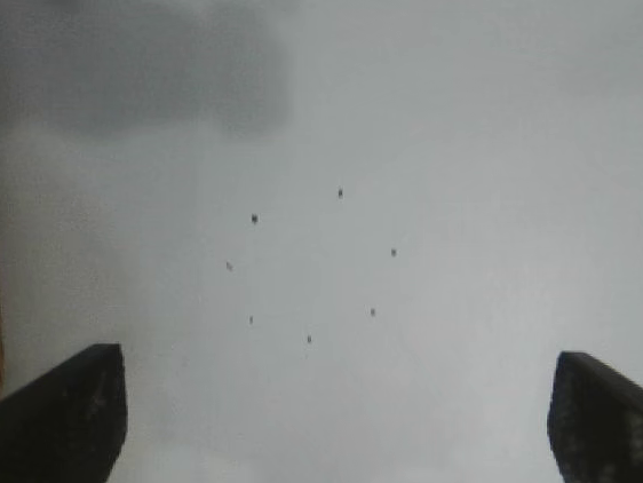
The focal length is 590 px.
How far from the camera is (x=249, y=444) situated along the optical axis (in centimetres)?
33.4

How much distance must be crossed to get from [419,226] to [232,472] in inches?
6.86

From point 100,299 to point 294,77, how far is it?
0.512 feet

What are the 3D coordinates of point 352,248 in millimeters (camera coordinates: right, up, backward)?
(17, -4, -314)

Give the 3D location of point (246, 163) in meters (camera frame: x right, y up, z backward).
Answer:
(-0.039, 0.041, -0.306)

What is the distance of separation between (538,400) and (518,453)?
34mm

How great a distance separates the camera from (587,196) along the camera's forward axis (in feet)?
1.01

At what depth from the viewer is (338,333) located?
0.32 m

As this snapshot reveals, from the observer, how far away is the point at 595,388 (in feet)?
0.34

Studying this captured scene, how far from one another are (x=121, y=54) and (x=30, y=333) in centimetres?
15.5

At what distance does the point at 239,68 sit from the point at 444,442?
0.764 ft

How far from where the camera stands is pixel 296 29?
0.966ft

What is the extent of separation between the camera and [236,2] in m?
0.29

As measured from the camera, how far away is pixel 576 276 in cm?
31.7

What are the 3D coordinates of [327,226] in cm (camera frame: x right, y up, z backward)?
(0.3, 0.8, -31.2)

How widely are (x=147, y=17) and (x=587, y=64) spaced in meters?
0.22

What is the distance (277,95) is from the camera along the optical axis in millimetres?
300

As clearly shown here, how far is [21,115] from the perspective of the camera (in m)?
0.30
